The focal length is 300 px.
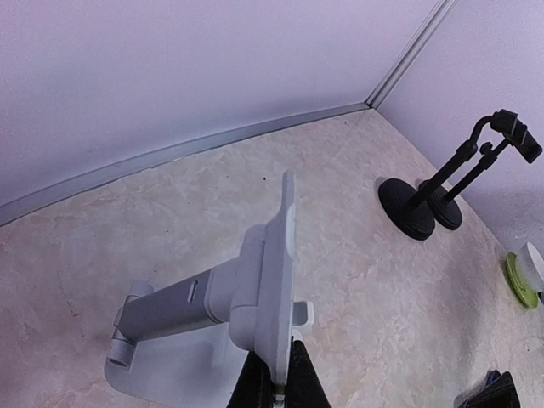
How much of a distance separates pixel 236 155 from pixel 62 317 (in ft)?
0.816

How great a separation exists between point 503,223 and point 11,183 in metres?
0.937

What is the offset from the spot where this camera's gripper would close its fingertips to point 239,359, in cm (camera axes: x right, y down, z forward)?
(-1.8, 2.5, 3.8)

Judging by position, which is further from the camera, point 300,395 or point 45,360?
point 45,360

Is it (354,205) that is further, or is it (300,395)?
(354,205)

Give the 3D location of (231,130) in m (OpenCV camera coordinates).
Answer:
(-0.055, -0.098, 0.390)

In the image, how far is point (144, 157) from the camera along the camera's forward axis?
294mm

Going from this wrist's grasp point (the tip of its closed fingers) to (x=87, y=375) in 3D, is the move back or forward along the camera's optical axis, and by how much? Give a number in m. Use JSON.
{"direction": "forward", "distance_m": 0.051}

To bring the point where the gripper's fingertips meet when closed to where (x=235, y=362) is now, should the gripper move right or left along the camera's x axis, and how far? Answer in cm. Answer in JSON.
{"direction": "left", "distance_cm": 2.0}

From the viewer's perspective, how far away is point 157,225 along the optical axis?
0.242m

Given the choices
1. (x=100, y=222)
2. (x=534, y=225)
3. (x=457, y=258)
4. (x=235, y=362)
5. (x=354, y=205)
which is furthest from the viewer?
(x=534, y=225)

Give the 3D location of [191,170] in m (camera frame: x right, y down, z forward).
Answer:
(-0.083, -0.035, 0.299)

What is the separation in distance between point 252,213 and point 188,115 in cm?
13.0

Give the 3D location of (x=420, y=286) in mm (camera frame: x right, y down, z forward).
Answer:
(188, 104, 344)

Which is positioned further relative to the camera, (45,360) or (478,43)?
(478,43)

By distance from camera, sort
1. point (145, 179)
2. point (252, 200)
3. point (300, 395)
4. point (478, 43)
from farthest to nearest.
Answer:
1. point (478, 43)
2. point (252, 200)
3. point (145, 179)
4. point (300, 395)

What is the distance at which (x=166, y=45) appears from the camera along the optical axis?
21.8 centimetres

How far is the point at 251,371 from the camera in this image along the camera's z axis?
0.072 meters

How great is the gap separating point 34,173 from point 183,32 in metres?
0.179

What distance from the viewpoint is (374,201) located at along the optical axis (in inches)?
16.37

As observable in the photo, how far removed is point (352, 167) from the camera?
0.446m

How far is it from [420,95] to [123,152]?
0.699m

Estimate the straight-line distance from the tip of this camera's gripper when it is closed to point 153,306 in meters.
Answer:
0.054

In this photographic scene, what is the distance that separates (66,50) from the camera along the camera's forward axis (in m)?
0.154

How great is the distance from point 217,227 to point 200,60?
16.0 cm

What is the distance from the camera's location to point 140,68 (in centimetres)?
21.8

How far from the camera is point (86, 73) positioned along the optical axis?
18.2 cm
